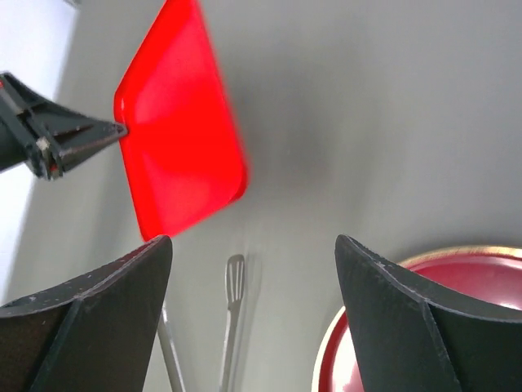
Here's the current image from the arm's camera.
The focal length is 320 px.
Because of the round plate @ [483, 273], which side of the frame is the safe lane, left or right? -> left
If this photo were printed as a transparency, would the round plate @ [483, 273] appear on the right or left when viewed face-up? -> right
